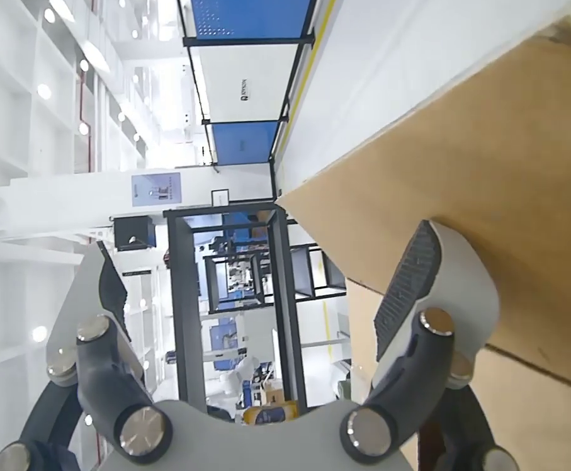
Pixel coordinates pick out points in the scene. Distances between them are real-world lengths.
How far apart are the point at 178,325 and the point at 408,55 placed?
150.0 cm

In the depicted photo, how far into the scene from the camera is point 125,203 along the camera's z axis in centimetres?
415.1

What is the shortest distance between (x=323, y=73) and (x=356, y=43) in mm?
694

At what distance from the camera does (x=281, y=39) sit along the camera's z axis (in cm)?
259.3

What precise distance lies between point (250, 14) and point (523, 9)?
6.823 feet

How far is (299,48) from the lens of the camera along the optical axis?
2.748m

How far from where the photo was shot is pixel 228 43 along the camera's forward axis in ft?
8.354

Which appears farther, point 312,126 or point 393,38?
point 312,126

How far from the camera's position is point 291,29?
2.511 metres

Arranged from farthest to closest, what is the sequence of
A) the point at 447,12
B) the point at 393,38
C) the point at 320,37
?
the point at 320,37 → the point at 393,38 → the point at 447,12

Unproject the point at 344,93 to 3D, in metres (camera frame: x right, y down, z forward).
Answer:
(0.407, -1.002, 2.202)

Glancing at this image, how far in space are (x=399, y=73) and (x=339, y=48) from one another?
89.2 cm

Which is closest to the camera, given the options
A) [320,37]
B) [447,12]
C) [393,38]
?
[447,12]

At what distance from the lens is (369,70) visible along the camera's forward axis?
1788 mm

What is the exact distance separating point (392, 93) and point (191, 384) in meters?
1.583

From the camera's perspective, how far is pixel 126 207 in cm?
415.1

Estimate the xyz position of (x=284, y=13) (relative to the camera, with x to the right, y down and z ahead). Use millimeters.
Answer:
(-29, -1769, 2343)

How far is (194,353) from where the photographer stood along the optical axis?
102.3 cm

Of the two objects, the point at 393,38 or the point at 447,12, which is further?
the point at 393,38

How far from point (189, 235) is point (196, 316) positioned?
0.300 m

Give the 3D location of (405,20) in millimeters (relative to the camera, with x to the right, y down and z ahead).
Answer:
(558, -997, 1388)

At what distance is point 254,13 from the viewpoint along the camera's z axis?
7.533 ft
